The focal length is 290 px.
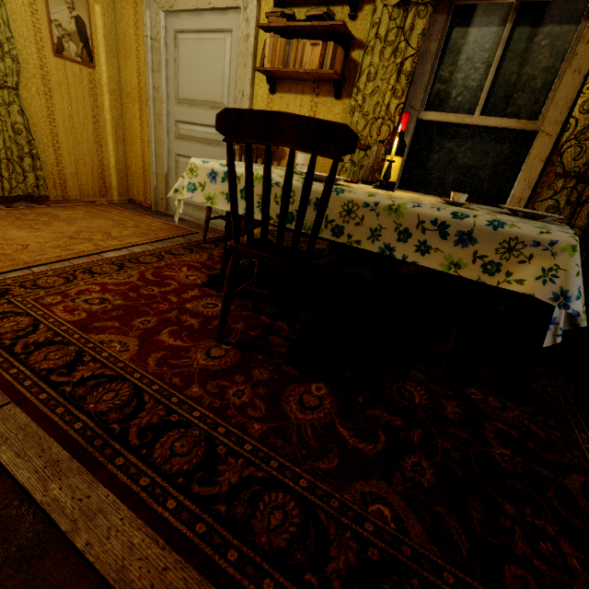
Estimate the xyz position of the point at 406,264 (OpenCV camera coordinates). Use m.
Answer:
(1.05, -0.28, 2.76)

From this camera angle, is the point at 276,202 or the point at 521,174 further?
the point at 521,174

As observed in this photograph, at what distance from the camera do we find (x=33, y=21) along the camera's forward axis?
292 cm

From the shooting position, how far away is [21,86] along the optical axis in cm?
299

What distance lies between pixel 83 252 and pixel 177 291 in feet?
3.30

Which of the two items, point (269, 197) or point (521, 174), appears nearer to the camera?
point (269, 197)

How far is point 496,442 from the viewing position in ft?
4.17

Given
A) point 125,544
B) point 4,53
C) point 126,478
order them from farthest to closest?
point 4,53
point 126,478
point 125,544

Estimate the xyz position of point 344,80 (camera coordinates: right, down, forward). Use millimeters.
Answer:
(426, -1819, 2504)

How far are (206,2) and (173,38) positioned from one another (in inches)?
23.2

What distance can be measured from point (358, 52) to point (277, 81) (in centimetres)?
79

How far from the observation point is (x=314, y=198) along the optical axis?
4.91ft

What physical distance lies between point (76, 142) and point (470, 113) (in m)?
4.21

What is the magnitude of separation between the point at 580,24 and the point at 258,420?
3.03 m

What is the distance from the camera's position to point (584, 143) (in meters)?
1.86

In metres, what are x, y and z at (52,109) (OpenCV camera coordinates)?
(-2.68, -2.05, 3.27)

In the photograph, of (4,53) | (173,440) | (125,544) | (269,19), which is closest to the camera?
(125,544)

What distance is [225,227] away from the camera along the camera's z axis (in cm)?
339

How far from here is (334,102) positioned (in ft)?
8.64

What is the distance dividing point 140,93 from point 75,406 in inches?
158

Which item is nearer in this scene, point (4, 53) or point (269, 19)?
point (269, 19)

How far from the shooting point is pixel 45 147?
332 cm

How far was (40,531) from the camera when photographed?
30.8 inches
